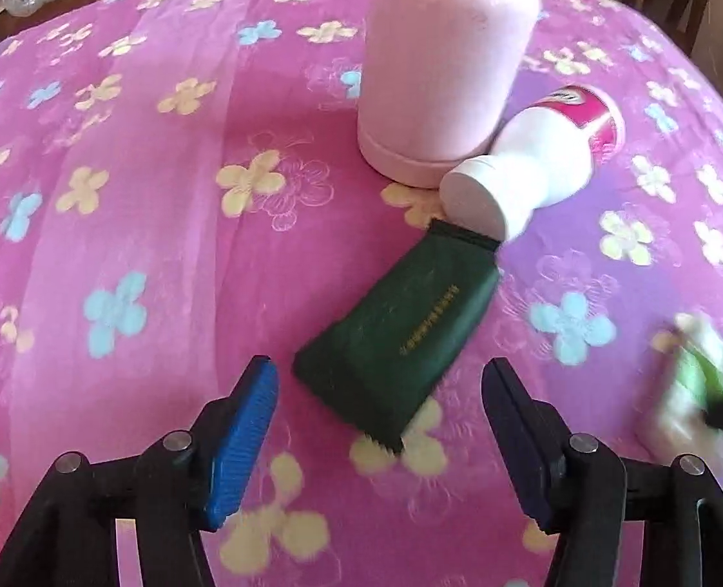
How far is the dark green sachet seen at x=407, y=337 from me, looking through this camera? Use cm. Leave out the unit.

12.7

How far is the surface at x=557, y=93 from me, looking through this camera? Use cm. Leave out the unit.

16.5

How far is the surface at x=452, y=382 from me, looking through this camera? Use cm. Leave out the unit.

14.8

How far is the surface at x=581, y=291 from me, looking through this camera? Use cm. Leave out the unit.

16.8

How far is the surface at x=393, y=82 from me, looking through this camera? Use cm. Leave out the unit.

14.1

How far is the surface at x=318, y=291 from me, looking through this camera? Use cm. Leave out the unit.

16.2

